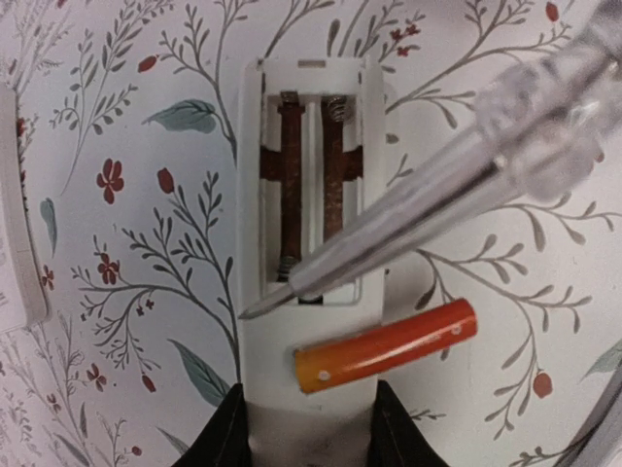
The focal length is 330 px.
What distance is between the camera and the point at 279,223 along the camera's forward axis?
3.24 inches

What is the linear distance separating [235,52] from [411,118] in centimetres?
6.2

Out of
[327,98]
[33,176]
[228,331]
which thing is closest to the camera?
[327,98]

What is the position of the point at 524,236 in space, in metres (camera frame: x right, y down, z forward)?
(0.063, 0.002, 0.083)

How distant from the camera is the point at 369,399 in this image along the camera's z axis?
0.074 m

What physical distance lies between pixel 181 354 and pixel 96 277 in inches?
1.97

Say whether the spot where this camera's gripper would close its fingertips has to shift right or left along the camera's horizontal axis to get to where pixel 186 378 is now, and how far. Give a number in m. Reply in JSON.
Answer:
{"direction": "left", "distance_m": 0.047}

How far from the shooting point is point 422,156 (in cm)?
8.9

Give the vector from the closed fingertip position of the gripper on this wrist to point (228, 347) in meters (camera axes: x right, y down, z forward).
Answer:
(-0.027, -0.011, 0.013)

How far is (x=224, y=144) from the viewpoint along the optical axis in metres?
0.102

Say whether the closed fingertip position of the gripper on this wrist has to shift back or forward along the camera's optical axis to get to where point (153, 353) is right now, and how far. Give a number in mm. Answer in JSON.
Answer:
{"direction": "forward", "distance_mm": 21}

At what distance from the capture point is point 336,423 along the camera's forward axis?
0.073 m

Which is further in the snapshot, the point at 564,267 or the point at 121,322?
the point at 121,322

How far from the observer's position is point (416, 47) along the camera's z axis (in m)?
0.087

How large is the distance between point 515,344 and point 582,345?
2.7cm

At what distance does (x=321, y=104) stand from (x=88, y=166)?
104 mm

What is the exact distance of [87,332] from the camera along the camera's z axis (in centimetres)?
12.4

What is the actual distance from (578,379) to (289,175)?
0.117m

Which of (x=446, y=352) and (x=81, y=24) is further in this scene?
(x=81, y=24)

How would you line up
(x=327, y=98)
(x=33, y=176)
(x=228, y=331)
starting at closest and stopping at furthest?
(x=327, y=98) → (x=228, y=331) → (x=33, y=176)

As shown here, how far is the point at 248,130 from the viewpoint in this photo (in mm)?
74

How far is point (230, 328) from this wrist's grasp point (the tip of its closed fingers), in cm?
3.4

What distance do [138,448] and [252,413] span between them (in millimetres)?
101

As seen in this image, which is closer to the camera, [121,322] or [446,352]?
[446,352]

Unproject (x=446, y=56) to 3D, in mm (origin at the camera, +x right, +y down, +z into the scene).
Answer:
(42, -52, 85)

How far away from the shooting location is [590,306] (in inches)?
3.08

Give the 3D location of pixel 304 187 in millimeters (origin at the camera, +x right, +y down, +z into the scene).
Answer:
(-1, -10, 83)
